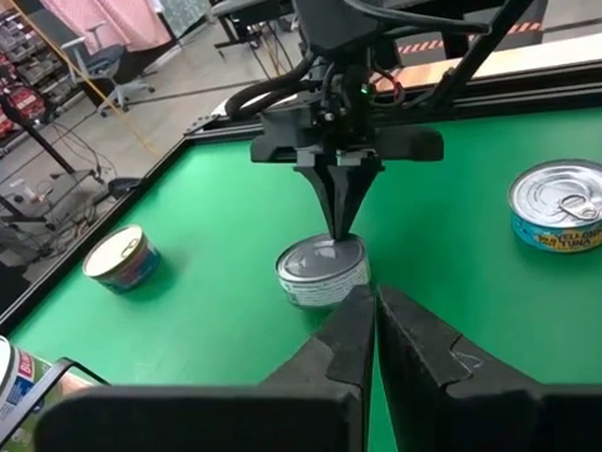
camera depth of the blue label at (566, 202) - 305 millimeters
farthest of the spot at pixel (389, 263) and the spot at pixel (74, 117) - the spot at pixel (74, 117)
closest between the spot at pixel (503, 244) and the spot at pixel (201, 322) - the spot at pixel (503, 244)
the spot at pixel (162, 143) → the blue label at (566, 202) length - 3486 millimeters
